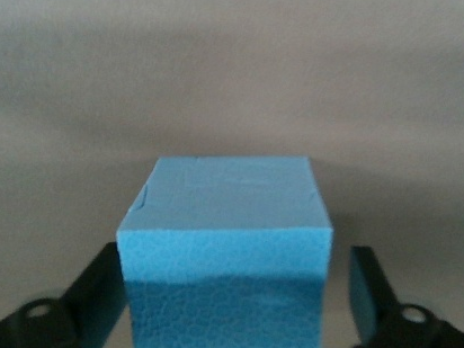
<question>fingers -> the small matte sky-blue cube at (x=226, y=271): lateral, vertical, depth?
A) left: 0 centimetres / down: 2 centimetres / back: 4 centimetres
B) left: 0 centimetres / up: 2 centimetres / back: 4 centimetres</question>
<answer>B)</answer>
